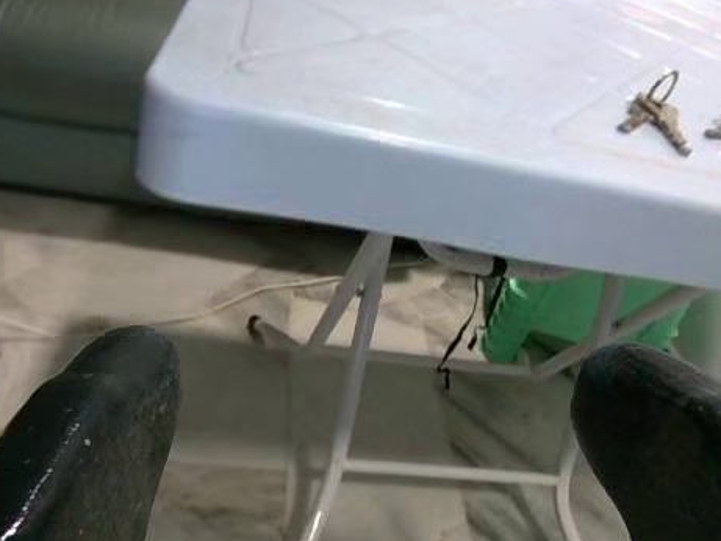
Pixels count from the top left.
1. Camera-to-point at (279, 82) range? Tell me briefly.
Around 26.2 cm.
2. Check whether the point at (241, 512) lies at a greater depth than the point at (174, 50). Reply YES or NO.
YES
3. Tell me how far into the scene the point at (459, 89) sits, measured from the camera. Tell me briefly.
About 31.1 cm.
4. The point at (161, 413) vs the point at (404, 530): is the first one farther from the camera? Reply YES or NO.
NO
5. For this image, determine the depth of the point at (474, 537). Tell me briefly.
Its depth is about 93.1 cm.
